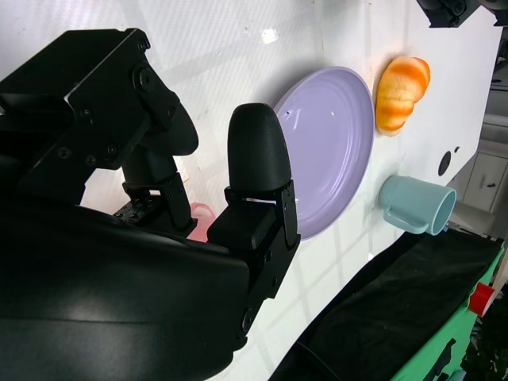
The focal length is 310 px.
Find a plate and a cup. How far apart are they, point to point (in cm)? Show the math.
Plate: pixel (325, 114), depth ≈ 35.3 cm
Cup: pixel (417, 206), depth ≈ 47.2 cm
Difference in the image plane ≈ 19.8 cm
Depth difference = 47.2 - 35.3 = 11.9 cm
Total distance = sqrt(difference in the image plane^2 + depth difference^2) = sqrt(19.8^2 + 11.9^2) = 23.1 cm
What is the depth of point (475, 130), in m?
0.744
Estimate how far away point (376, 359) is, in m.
0.757
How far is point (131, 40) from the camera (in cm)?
8.5
